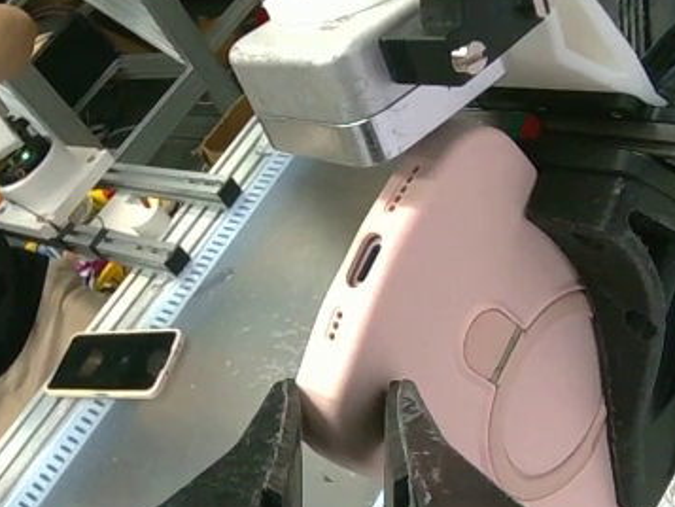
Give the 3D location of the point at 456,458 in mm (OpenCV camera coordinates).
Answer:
(16, 27, 97)

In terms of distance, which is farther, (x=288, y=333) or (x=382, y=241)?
(x=288, y=333)

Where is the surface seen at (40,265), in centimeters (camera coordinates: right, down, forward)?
(-43.4, 1.9, 108.7)

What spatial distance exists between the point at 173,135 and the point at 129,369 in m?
1.814

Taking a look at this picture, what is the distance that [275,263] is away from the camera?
787 millimetres

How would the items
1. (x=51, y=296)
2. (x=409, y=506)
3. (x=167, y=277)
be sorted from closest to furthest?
1. (x=409, y=506)
2. (x=167, y=277)
3. (x=51, y=296)

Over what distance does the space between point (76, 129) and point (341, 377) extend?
85.90 inches

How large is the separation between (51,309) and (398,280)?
97.4 centimetres

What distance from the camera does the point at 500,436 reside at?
0.170m

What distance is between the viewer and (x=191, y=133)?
2485mm

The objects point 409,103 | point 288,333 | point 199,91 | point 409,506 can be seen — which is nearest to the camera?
point 409,506

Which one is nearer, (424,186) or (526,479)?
(424,186)

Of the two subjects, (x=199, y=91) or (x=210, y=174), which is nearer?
(x=210, y=174)

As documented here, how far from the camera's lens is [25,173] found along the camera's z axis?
994mm

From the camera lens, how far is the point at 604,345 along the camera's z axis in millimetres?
186

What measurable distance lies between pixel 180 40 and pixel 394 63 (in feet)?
7.905

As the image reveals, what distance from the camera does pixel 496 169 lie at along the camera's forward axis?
15.4 cm

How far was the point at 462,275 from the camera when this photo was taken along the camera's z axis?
0.154 metres

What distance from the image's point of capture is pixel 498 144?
0.503ft

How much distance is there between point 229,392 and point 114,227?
1.167ft

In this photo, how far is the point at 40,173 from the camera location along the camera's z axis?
3.264 ft

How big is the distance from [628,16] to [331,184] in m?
0.662

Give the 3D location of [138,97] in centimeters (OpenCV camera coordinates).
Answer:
(-69.3, -54.2, 263.2)
